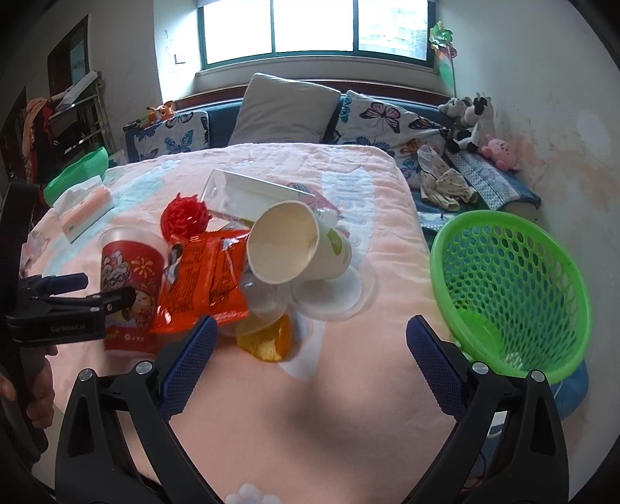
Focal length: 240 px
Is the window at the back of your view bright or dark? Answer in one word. Bright
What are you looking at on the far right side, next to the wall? It is a green plastic basket with holes in its sides.
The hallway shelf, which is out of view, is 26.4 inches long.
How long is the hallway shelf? The hallway shelf is 26.4 inches long.
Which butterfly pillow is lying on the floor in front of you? None; the butterfly pillows are on the sofa.
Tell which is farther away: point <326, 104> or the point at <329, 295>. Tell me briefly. The farther one is point <326, 104>.
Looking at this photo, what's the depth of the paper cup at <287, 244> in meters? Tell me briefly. Looks like 0.205 m.
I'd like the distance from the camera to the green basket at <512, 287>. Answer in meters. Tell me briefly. 0.320 m, roughly.
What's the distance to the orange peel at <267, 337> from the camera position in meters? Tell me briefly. Looks like 0.189 m.
